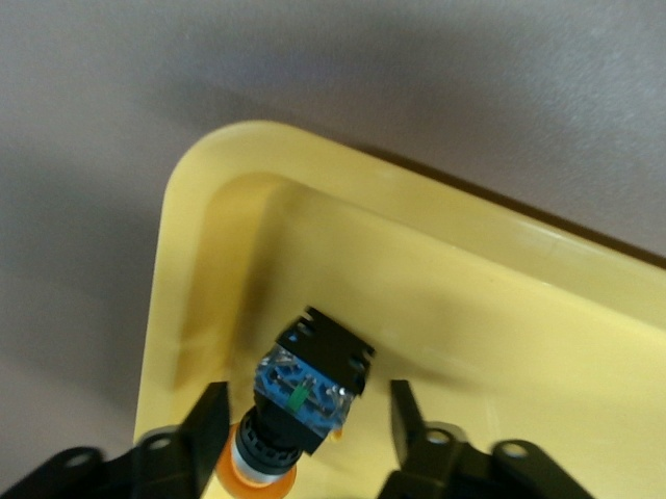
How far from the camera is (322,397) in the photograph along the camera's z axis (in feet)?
0.47

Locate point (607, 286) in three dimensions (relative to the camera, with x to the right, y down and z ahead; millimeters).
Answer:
(79, 10, 116)

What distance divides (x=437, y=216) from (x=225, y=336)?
4.48 inches

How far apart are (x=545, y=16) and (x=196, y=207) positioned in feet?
0.39

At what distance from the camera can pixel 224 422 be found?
147mm

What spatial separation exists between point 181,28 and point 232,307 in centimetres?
10.8

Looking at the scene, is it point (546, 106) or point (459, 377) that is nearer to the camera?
point (546, 106)

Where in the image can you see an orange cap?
(246, 484)

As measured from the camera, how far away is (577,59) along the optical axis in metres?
0.11

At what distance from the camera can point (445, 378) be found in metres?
0.17

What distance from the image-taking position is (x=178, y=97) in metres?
0.15

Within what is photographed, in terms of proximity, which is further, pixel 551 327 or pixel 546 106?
pixel 551 327

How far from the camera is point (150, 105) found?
15.1cm

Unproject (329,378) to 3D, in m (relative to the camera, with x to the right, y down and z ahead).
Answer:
(-0.002, 0.046, 0.144)

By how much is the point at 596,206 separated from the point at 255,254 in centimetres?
12.3

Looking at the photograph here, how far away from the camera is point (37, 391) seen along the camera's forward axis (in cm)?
23.8

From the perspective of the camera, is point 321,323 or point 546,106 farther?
point 321,323

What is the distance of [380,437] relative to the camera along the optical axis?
0.19m
